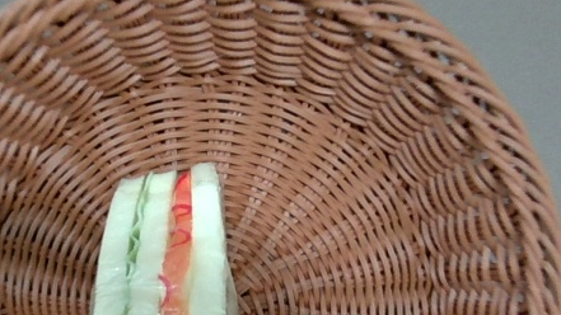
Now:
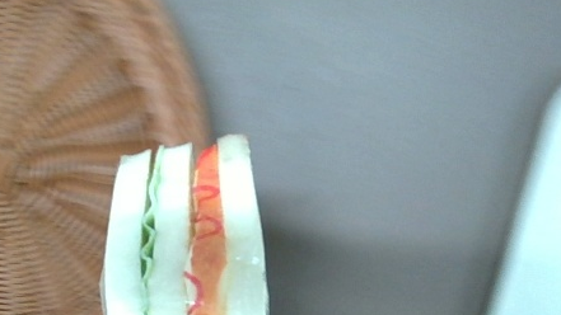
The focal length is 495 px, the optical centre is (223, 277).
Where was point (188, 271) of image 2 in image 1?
moved
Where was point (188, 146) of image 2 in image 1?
moved
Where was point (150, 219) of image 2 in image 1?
moved
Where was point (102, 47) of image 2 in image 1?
[410, 228]
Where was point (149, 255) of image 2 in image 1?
moved
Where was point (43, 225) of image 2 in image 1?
out of view
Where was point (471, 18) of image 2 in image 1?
out of view
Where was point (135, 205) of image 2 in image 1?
moved
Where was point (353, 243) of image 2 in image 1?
out of view
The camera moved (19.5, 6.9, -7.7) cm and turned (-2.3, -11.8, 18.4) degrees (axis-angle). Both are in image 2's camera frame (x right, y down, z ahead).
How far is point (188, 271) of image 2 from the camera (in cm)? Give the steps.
In image 1: it moved, so can't triangulate
Estimated depth ~ 13.2 cm
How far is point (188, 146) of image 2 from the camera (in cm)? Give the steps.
In image 1: it moved, so can't triangulate
Estimated depth ~ 15.5 cm
